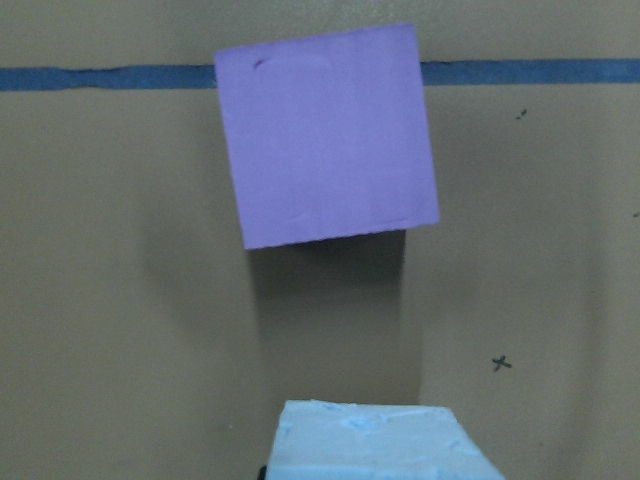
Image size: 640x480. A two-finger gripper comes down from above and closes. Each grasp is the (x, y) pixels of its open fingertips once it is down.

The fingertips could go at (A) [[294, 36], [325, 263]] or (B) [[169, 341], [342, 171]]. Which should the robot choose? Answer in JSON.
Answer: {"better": "A", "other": "finger_hits_object"}

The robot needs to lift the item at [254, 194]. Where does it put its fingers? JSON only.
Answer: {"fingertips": [[214, 167], [442, 133]]}

